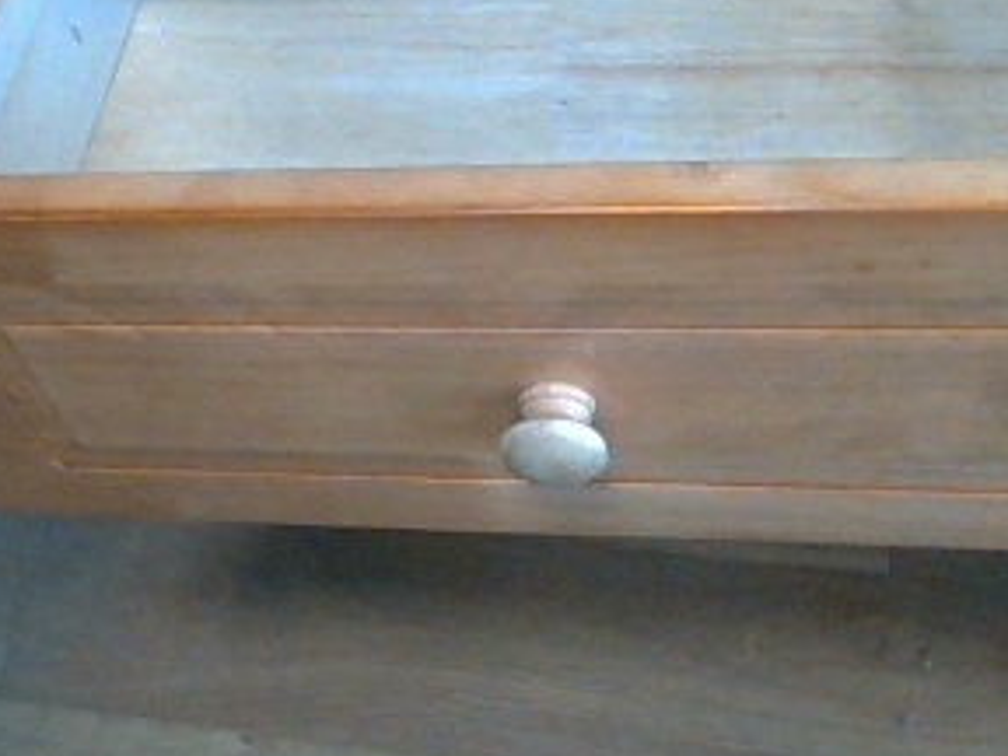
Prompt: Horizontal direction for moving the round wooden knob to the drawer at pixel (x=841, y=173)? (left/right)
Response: Right

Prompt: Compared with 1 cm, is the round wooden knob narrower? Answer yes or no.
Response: No

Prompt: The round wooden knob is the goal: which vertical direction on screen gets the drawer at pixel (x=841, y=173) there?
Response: Down

